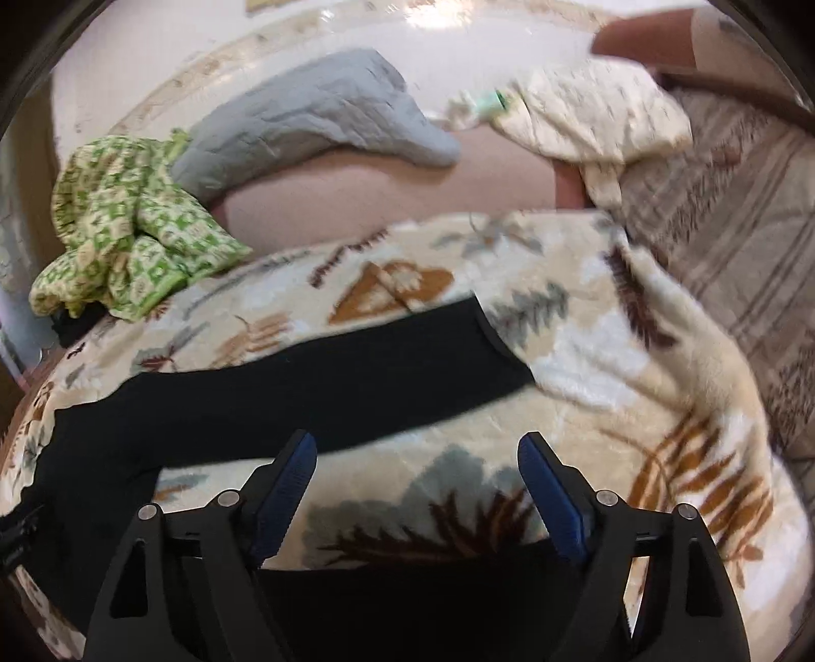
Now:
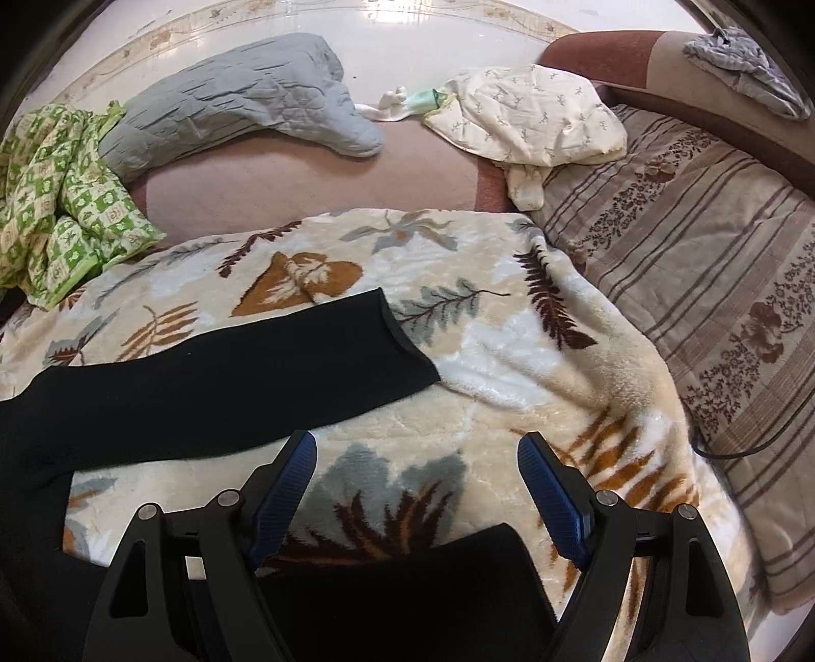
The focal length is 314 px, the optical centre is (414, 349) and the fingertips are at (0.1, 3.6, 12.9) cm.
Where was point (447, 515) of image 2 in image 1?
[536, 514]
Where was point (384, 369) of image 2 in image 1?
[480, 372]
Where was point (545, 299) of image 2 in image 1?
[632, 300]
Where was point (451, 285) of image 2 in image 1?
[541, 288]
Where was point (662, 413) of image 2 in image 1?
[743, 414]
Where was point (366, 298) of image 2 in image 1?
[460, 304]
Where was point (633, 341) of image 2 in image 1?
[716, 340]
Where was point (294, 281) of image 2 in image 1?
[387, 290]
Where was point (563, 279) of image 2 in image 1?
[647, 278]
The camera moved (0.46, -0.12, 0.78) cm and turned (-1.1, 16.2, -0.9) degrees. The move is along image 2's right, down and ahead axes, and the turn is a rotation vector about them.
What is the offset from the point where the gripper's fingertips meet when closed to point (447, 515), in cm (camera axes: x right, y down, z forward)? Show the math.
Match in image 1: (536, 514)
Lens distortion: too large to triangulate
Depth ≈ 15.1 cm
Right of the camera ≈ 1.7 cm
Down from the camera ≈ 8.9 cm
Offset = (right, down, depth) − fingertips = (1.7, 8.9, 15.1) − (0.1, 3.6, 12.9) = (1.6, 5.3, 2.2) cm
Between the fingers? no
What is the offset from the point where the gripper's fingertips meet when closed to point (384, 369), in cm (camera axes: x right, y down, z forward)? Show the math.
Match in image 1: (480, 372)
Lens distortion: small
Corrected for the turn = (480, 372) rotated by (1.1, -16.2, 0.9) degrees = (390, 366)
Disparity in x = 390 − 384 = 6 px, too small to triangulate
Depth ≈ 22.1 cm
Right of the camera = (x − centre x) × depth / focal length = (384 − 414) × 22.1 / 314 = -2.1 cm
Down from the camera = (y − centre y) × depth / focal length = (369 − 349) × 22.1 / 314 = 1.4 cm
Offset = (right, down, depth) − fingertips = (-2.1, 1.4, 22.1) − (0.1, 3.6, 12.9) = (-2.2, -2.2, 9.2) cm
Between the fingers? no
